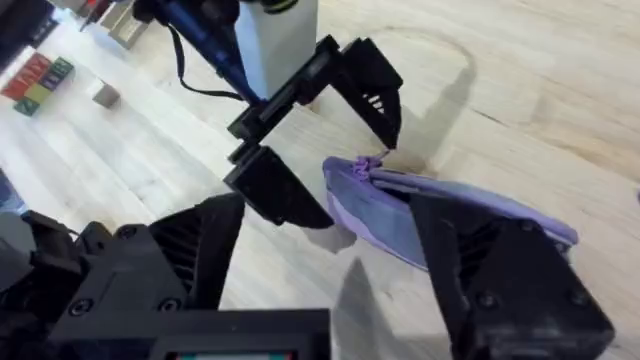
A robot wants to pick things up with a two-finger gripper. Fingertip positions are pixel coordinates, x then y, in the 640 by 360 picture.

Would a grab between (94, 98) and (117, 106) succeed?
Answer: Yes

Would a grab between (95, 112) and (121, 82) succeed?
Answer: Yes

